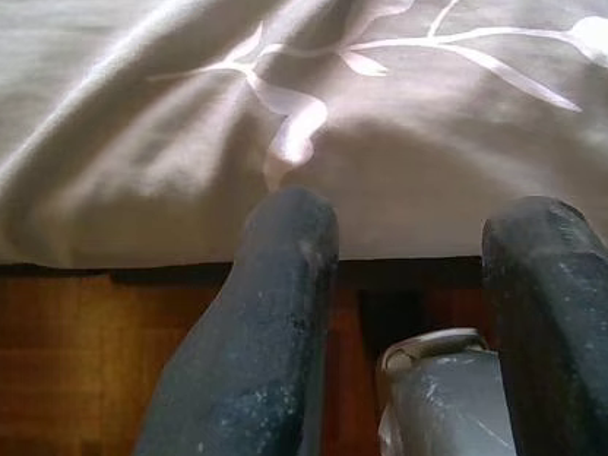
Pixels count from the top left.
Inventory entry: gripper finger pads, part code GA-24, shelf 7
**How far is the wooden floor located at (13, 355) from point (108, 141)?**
~23.9 inches

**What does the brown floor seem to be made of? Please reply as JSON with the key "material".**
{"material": "wood"}

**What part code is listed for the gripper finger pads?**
GA-24

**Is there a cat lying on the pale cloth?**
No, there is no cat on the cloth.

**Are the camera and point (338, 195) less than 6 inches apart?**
no

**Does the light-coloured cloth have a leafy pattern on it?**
Yes, it does.

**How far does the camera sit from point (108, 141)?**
~8.6 inches

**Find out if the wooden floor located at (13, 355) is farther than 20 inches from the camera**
yes

